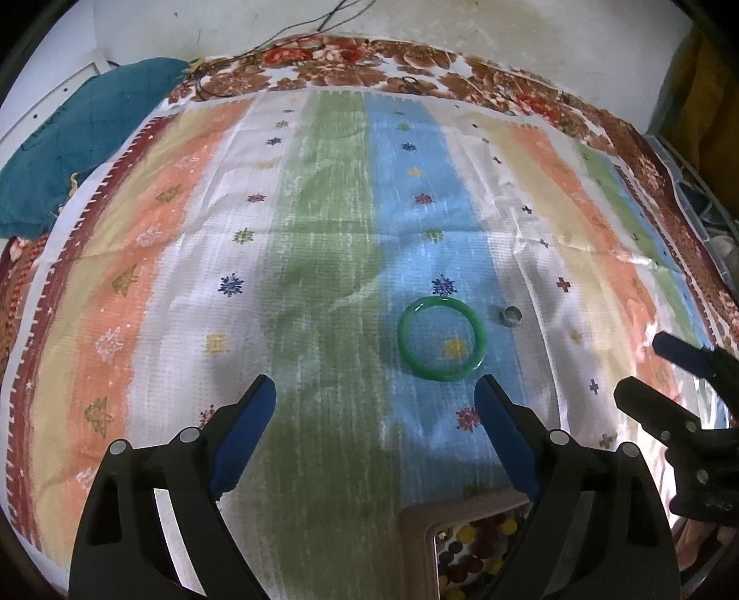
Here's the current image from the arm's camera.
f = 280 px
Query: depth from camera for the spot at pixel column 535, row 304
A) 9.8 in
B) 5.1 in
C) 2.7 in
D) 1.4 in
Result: A)
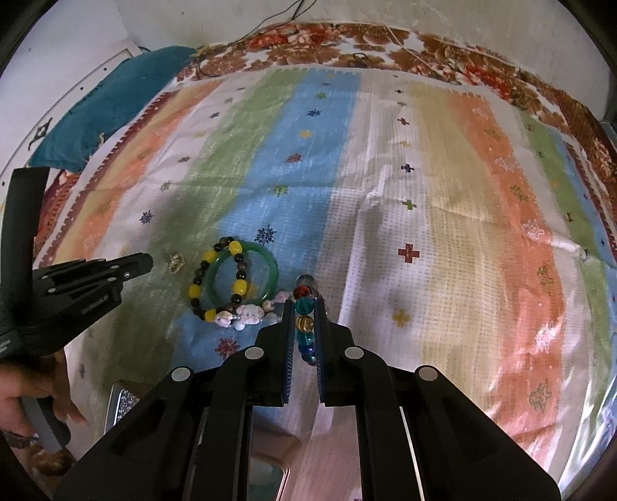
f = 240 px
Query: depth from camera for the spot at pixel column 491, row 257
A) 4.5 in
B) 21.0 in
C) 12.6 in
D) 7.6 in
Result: D)
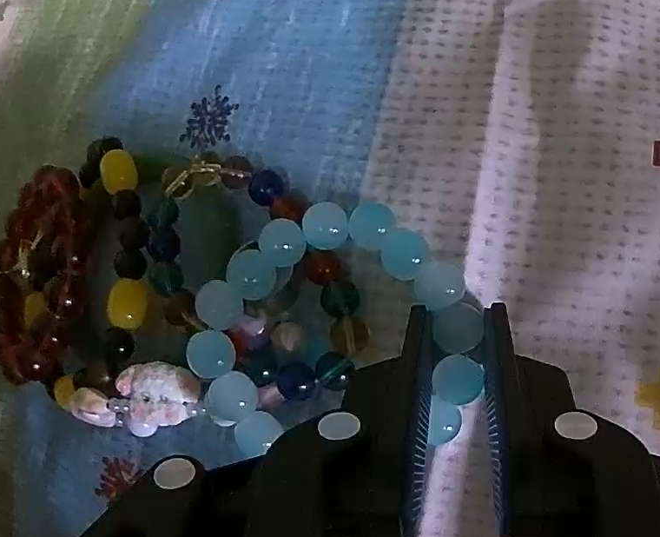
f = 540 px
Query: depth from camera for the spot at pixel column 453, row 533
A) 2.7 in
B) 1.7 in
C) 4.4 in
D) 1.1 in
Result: C)
